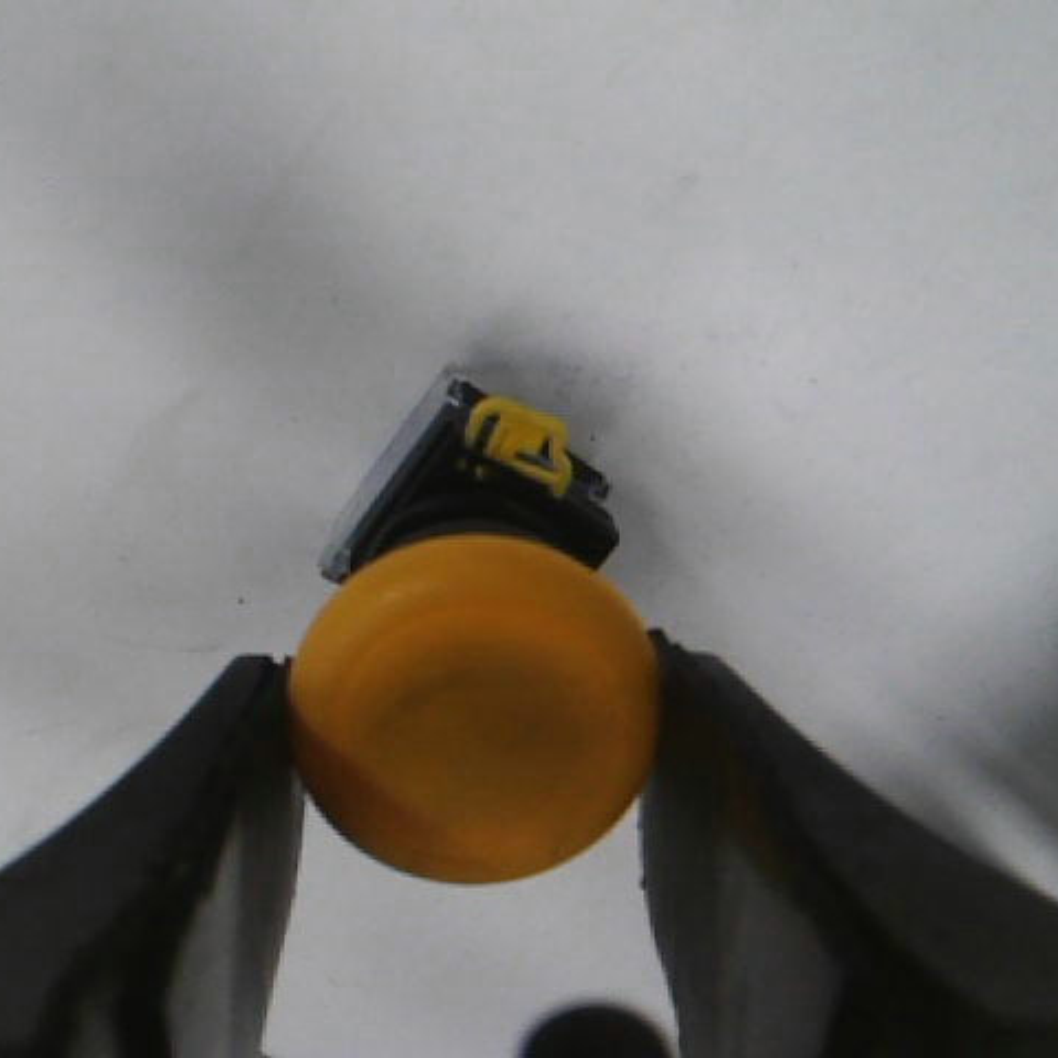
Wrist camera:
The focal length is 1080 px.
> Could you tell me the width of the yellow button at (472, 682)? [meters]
0.039 meters.
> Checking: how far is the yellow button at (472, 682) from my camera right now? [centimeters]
11.1 centimeters.
